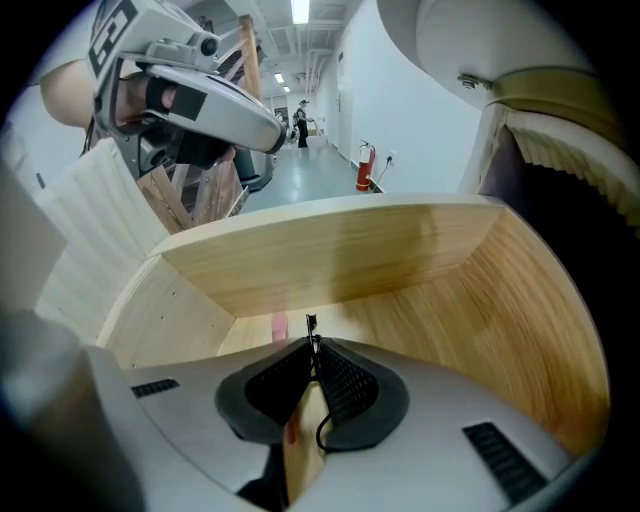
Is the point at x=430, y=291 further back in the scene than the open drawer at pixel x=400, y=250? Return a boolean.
True
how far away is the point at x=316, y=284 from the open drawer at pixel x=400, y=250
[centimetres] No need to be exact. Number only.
7
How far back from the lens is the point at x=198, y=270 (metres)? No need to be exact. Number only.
0.08
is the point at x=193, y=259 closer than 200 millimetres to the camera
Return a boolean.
True
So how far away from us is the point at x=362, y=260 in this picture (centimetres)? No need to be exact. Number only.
10
